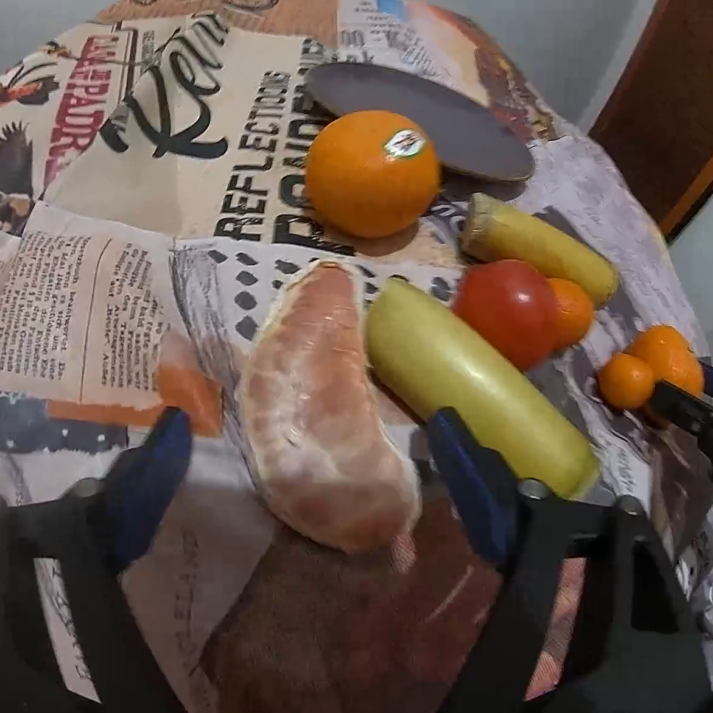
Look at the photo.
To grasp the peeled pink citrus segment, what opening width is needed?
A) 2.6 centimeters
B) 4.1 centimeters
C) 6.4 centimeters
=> B)
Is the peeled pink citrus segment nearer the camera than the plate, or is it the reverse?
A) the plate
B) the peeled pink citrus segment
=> B)
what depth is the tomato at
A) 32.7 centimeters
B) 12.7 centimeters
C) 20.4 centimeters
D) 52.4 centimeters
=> B)
